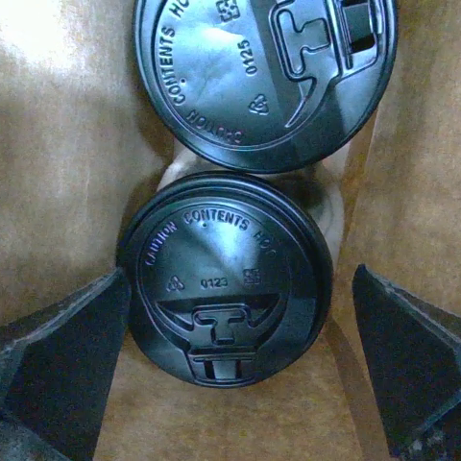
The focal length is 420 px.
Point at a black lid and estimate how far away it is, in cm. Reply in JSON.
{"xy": [251, 237], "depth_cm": 14.4}
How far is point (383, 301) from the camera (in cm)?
11.6
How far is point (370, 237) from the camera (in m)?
0.19
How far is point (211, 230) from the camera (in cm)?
14.5
